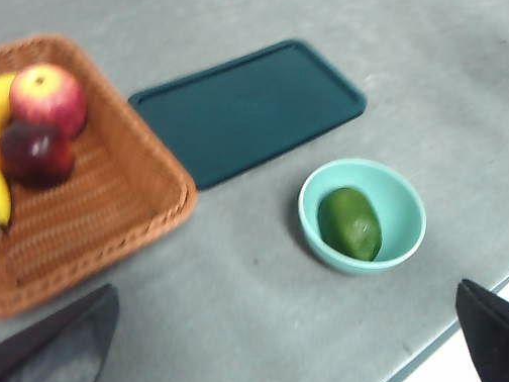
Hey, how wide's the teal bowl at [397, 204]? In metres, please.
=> Approx. 0.120 metres.
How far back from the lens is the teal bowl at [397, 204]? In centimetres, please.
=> Approx. 47.0 centimetres.
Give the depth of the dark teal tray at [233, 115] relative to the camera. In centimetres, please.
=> Approx. 55.5 centimetres.
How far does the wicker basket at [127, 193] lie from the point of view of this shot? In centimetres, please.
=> Approx. 46.3 centimetres.
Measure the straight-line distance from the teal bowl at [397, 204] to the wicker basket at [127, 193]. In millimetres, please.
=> Approx. 274 millimetres.
